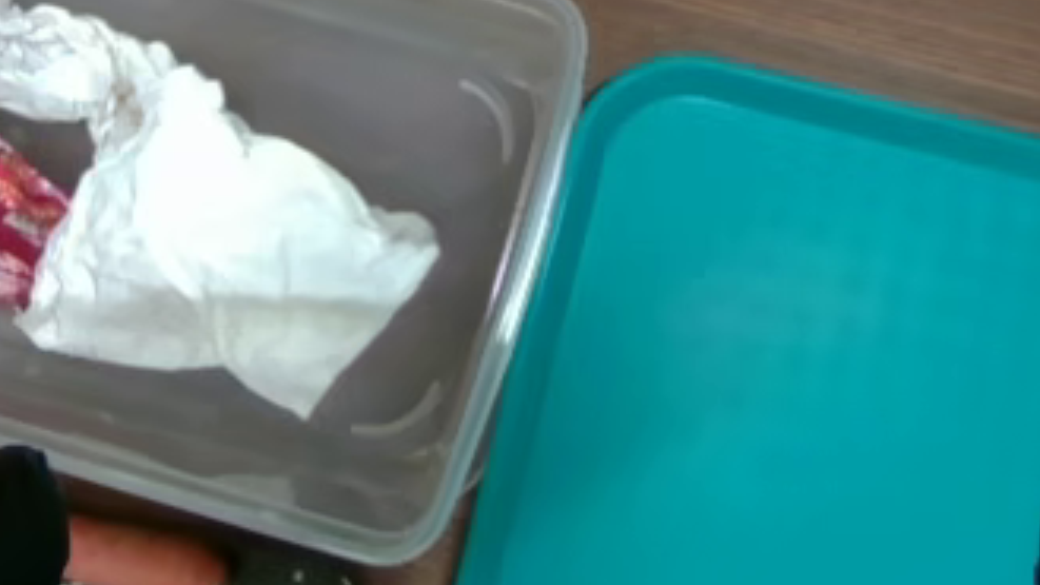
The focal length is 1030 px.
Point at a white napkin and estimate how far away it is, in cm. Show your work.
Position in the image: (226, 264)
Opposite edges: (51, 345), (221, 90)
Size in pixels = √((221 − 51)² + (345 − 90)²) = 306 px
True size ≈ 10.6 cm
Depth = focal length × true size ÷ size in pixels = 1030 × 10.6 ÷ 306 = 35.7 cm
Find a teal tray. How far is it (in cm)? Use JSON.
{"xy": [893, 308], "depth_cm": 41.3}
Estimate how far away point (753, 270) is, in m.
0.41
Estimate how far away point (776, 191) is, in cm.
41.9
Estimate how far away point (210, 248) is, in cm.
37.4
